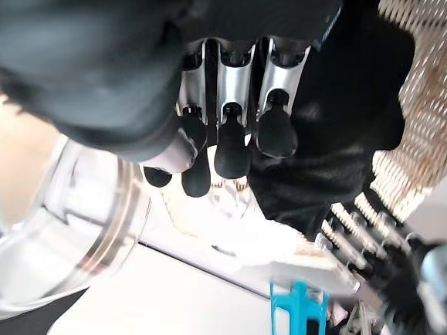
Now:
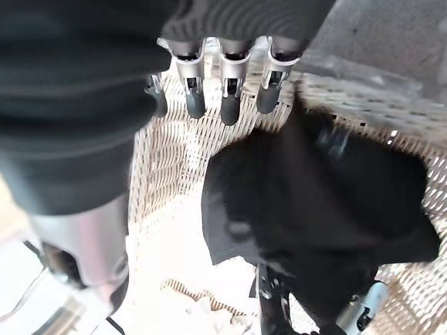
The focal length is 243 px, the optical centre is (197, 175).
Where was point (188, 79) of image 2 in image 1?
moved
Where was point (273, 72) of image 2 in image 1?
on the gripper
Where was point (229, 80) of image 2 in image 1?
moved
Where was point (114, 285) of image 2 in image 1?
moved
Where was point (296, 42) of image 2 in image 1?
on the gripper
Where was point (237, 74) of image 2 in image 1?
moved
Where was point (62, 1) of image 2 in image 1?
on the gripper
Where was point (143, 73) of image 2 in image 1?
on the gripper
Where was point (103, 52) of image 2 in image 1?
on the gripper
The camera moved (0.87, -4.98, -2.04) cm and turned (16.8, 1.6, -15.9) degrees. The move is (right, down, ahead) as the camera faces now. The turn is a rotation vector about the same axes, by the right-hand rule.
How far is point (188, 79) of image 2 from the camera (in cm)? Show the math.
Same point in image 1: it moved, so can't triangulate
Depth ≈ 14.3 cm
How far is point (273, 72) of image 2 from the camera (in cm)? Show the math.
Same point in image 1: it moves with the camera, so can't triangulate
Depth ≈ 12.9 cm
